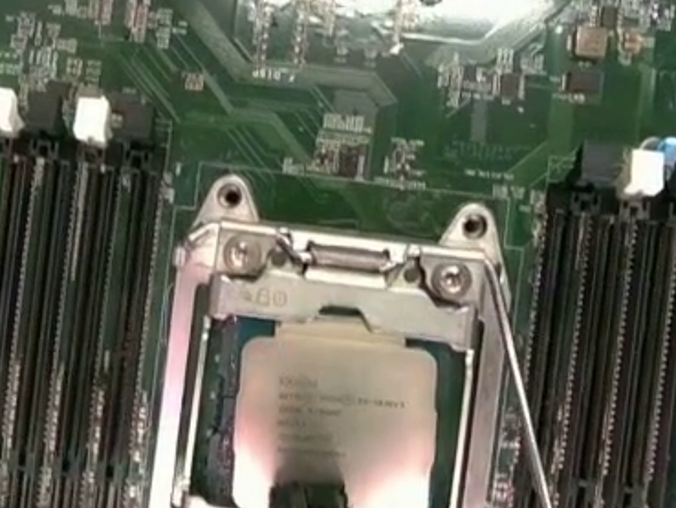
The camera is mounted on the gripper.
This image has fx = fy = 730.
distance from camera to the socket at pixel (325, 400)	161 millimeters.
pixel (512, 242) distance from viewpoint	169 millimeters.
pixel (231, 373) camera distance	162 millimeters.
depth to pixel (656, 11)	170 millimeters.
pixel (173, 11) z-depth	163 millimeters.
pixel (403, 281) camera distance	163 millimeters.
sensor-to-pixel (466, 353) distance	165 millimeters.
